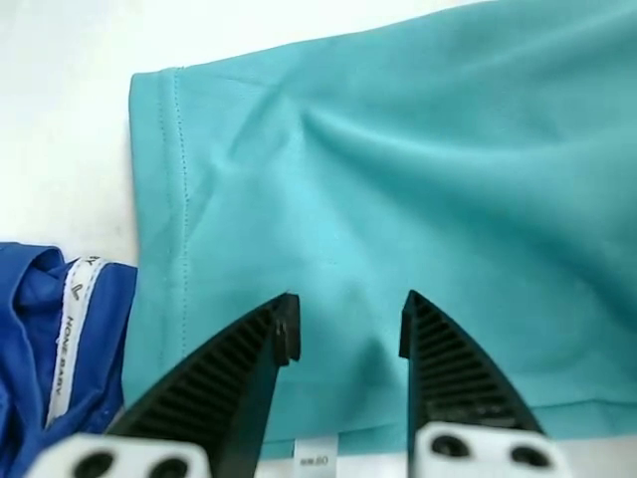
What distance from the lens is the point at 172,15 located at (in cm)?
21.5

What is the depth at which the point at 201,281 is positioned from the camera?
0.543 feet

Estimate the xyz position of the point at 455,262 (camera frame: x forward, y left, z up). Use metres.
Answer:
(0.157, -0.048, -0.008)

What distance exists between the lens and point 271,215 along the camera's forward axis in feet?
0.57

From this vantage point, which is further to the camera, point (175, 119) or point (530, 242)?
point (175, 119)

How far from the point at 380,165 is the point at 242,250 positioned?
0.200 feet

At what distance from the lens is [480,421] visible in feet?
0.26

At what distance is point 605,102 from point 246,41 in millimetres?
147

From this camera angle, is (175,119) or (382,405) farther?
(175,119)

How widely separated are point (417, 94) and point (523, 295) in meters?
0.08

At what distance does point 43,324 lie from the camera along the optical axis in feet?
0.56

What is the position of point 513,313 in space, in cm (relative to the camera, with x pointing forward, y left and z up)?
(14.9, -6.4, -2.5)

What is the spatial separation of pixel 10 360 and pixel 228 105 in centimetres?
12.6

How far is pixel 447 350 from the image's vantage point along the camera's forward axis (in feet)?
0.34

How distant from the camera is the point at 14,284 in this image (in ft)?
0.55

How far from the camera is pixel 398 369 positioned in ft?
0.48

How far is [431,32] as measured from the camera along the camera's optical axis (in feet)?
0.59

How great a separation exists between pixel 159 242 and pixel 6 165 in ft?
0.32

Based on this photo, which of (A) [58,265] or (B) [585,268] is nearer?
(B) [585,268]

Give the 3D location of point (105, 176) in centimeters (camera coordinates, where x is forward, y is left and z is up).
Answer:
(19.7, 9.3, 2.7)
